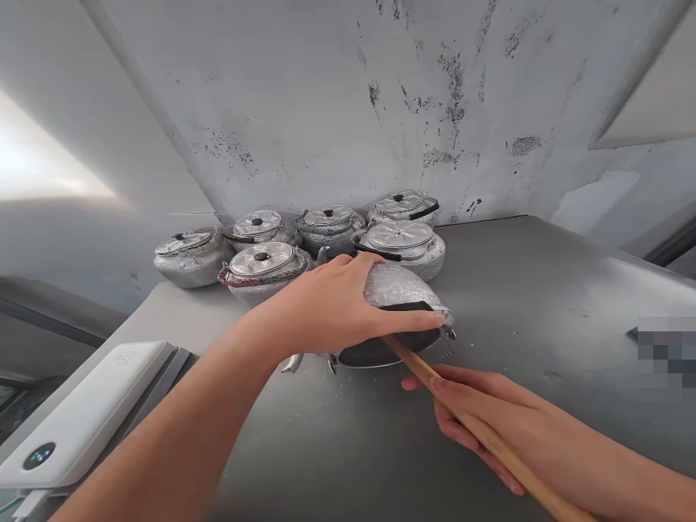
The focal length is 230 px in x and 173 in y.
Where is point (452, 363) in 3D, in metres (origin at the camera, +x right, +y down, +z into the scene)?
(0.124, 0.160, 0.271)

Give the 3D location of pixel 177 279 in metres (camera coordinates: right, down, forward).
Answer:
(-0.330, 0.049, 0.444)

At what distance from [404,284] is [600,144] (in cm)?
64.3

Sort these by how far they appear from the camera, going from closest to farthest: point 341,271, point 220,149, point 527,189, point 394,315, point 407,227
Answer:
point 394,315 < point 341,271 < point 407,227 < point 220,149 < point 527,189

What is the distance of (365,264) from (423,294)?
0.07 metres

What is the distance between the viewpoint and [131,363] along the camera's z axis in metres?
0.26

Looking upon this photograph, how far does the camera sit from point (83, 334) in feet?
2.85

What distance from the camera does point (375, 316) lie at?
16.1 centimetres

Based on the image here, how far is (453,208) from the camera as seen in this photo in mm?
589

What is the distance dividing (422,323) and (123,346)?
368 mm

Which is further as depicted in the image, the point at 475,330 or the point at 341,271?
the point at 475,330

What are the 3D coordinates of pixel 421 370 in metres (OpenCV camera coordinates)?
(0.069, 0.135, 0.214)

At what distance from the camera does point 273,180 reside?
0.49 metres

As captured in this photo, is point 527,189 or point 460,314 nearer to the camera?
point 460,314

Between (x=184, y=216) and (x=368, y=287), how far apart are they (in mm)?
665

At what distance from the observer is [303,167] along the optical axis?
1.537 feet

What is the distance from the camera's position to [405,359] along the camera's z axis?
23.2 cm

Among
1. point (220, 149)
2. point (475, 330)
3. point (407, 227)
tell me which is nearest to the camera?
point (475, 330)

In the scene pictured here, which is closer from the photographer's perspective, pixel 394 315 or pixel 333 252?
pixel 394 315

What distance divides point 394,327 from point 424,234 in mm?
232

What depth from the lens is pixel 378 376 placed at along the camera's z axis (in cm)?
26.8

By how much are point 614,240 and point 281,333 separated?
3.103 feet

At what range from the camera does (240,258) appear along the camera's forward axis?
14.38 inches
